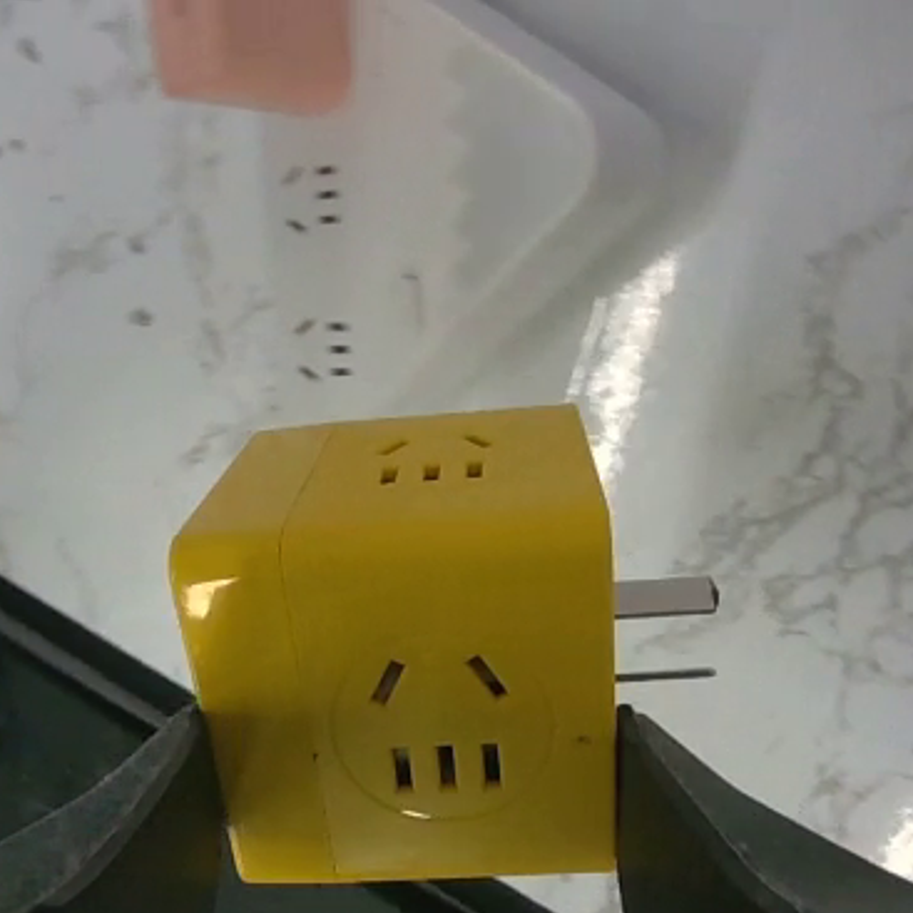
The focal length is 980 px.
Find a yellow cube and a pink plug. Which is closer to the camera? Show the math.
Yellow cube: at (394, 583), depth ~ 12.6 cm
Pink plug: at (254, 53), depth ~ 22.9 cm
Compare the depths: 12.6 < 22.9
Answer: yellow cube
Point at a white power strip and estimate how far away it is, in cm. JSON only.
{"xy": [476, 172], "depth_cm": 23.3}
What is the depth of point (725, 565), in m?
0.274
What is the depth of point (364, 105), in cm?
24.9
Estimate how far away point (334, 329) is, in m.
0.278
